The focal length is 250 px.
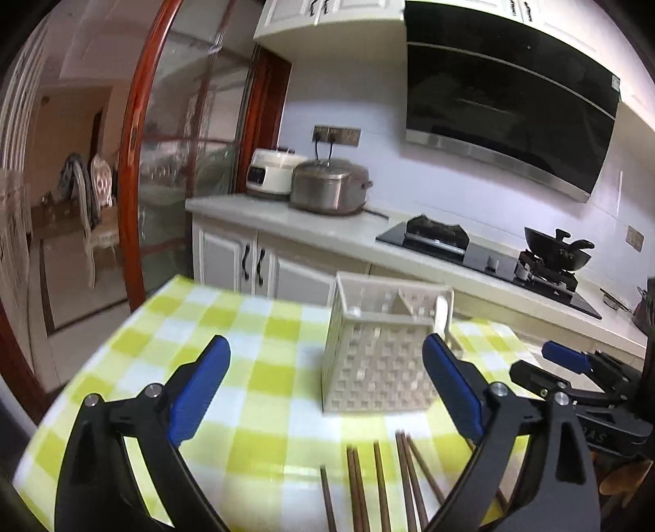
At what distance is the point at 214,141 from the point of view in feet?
3.578

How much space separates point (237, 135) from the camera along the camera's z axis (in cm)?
121.1

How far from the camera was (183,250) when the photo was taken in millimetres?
1154

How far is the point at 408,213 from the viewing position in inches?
43.85

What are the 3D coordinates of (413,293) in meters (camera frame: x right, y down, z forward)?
(0.104, 0.028, 0.289)

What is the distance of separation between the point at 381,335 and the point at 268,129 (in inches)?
55.09

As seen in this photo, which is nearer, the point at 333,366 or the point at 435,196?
the point at 333,366

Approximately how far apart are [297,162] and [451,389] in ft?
3.603

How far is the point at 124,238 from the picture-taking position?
0.783 m

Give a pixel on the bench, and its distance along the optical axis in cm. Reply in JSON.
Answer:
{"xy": [262, 385], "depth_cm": 28.8}

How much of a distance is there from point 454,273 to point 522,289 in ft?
0.709

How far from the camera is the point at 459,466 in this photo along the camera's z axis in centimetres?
19.2

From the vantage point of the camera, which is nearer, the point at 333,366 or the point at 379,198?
the point at 333,366

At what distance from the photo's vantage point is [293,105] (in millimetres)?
1199

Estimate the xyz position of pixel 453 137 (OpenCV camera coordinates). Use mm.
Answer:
(515, -534, 829)

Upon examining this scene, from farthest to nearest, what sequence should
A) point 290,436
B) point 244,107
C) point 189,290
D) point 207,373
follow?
point 244,107 > point 189,290 > point 290,436 > point 207,373

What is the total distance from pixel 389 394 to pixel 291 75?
156.9 cm

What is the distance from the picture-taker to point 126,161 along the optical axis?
67.0cm
